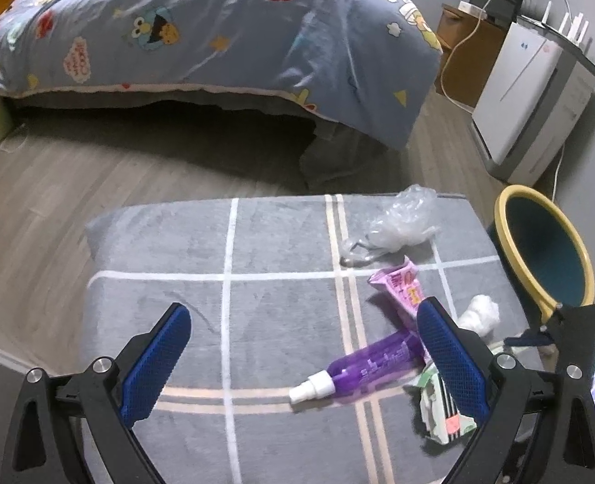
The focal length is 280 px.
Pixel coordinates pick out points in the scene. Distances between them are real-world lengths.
**Question:** If I drew a straight line from the spot at (372, 144) to the spot at (265, 230), how long would it be?
**Answer:** approx. 48cm

**Question:** Which is the more distant of the spot at (118, 33) and the spot at (151, 418)?
**Answer:** the spot at (118, 33)

**Question:** Nearer to camera: the spot at (372, 144), or the spot at (66, 271)?
**Answer:** the spot at (66, 271)

